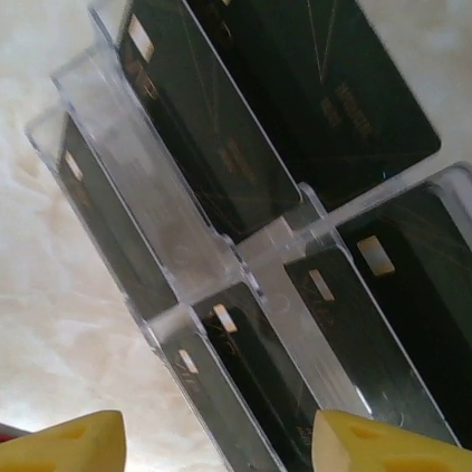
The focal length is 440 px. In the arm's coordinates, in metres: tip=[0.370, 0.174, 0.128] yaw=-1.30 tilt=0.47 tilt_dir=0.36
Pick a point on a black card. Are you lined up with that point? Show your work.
Black card: pixel (242, 185)
Spot straight below the gripper: (226, 360)
Gap right in the picture ≈ 0.006 m
Gap up in the picture ≈ 0.062 m
Picture right, in the arm's axes = (cos(yaw), sin(yaw)) = (cos(-1.30), sin(-1.30)) = (0.267, -0.964)
Picture up, in the arm's axes = (-sin(yaw), cos(yaw)) = (0.964, 0.267)
Move = gap right × picture right + gap up × picture up = 0.006 × (0.267, -0.964) + 0.062 × (0.964, 0.267) = (0.061, 0.011) m
New position = tip + move = (0.370, 0.174) + (0.061, 0.011) = (0.431, 0.185) m
Distance to move = √(0.061² + 0.011²) = 0.062 m
Lined up (within 0.02 m)? 0.062 ≥ 0.02, so no
